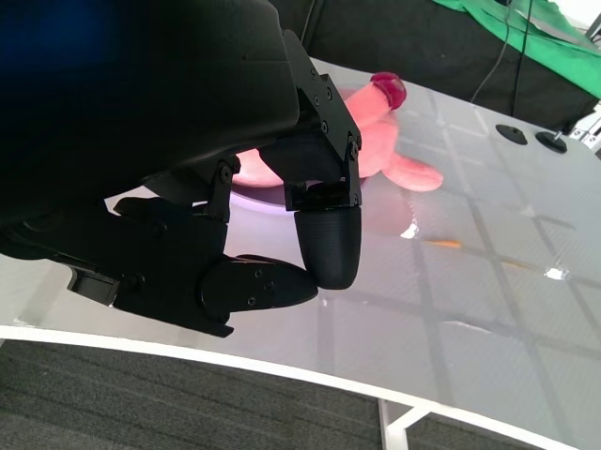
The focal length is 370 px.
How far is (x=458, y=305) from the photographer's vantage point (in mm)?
311

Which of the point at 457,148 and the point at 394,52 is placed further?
the point at 394,52

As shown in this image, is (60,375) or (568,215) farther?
(60,375)

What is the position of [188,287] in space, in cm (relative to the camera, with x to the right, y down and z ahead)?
(-3.0, 1.6, 9.6)

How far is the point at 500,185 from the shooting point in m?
0.48

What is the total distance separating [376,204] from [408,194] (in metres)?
0.05

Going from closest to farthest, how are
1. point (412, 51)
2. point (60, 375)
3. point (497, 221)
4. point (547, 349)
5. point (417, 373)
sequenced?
point (417, 373) → point (547, 349) → point (497, 221) → point (60, 375) → point (412, 51)

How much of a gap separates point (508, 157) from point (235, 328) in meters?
0.50

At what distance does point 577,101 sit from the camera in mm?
894

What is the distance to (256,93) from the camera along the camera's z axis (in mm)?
81

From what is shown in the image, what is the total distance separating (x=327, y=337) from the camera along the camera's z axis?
0.829ft

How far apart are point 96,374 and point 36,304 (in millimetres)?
743

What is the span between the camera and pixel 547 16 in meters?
1.01

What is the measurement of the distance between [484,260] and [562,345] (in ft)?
0.31

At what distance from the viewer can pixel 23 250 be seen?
69 millimetres

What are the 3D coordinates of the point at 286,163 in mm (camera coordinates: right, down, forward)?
(-6, -21, 127)

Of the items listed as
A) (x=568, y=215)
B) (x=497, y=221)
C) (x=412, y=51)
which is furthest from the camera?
(x=412, y=51)

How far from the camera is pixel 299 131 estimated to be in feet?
0.38

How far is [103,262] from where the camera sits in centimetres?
7.9

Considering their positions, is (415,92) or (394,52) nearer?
(415,92)

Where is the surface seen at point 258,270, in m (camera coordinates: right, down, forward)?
(-0.014, 0.014, 0.114)

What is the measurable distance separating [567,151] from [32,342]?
115.5 centimetres
